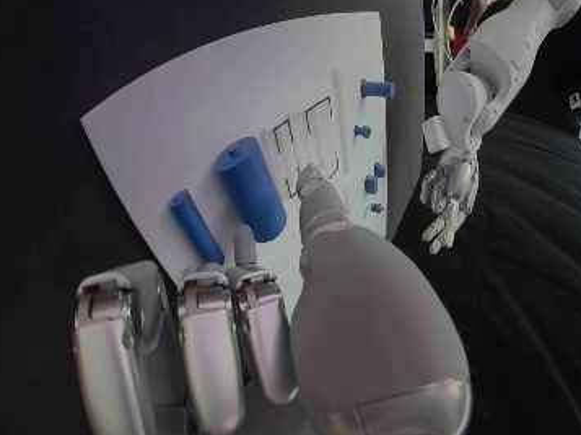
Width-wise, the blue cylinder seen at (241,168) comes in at 29 millimetres.
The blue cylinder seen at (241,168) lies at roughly 129 millimetres from the camera.
